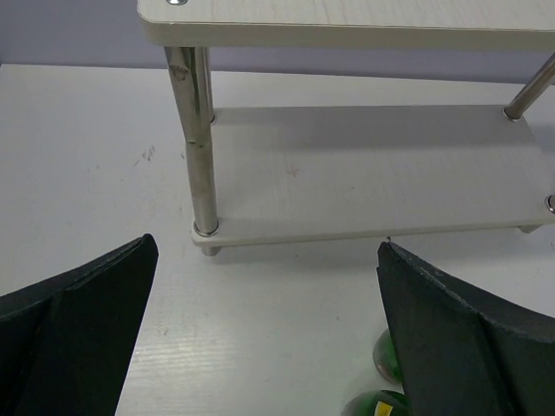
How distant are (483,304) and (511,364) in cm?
2.5

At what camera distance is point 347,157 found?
0.519 metres

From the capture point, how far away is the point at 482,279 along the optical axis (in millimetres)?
526

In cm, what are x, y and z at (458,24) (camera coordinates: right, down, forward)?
(10.4, -10.6, 22.0)

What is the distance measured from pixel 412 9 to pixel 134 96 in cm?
49.7

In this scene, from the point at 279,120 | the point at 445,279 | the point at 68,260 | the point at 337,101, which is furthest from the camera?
the point at 337,101

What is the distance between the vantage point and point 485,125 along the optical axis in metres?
0.573

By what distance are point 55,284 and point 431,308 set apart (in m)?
0.094

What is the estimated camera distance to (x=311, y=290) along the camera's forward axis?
1.625 feet

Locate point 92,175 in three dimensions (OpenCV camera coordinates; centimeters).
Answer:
(-25.7, -4.6, 54.0)

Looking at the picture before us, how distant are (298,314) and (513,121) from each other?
436 millimetres

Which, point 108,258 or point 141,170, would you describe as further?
point 141,170

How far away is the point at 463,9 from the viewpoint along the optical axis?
0.228 meters

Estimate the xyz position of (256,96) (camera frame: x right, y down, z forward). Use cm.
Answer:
(-3.5, -18.3, 63.9)

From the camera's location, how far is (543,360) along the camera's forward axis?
54mm

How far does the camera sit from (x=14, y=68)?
2.015ft

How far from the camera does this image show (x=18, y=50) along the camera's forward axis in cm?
59.9

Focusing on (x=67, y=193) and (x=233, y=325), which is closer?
(x=233, y=325)

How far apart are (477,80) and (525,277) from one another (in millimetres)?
383

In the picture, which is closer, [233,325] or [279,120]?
[233,325]

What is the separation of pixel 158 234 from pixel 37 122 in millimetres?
264

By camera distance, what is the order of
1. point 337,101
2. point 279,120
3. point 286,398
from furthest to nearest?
point 337,101, point 279,120, point 286,398

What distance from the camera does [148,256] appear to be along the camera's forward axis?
0.144 metres
